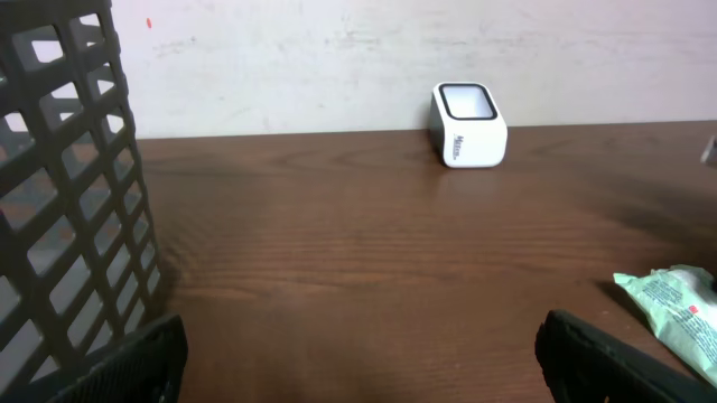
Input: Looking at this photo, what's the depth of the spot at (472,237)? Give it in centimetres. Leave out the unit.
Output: 38.2
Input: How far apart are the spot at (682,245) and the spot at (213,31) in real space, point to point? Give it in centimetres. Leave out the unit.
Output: 63.8
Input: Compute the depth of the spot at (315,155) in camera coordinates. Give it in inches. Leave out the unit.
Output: 20.9
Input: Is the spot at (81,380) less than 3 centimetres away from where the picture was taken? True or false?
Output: False
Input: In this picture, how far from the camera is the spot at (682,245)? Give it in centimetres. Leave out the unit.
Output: 38.1
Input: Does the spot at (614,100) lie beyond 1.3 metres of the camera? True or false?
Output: False
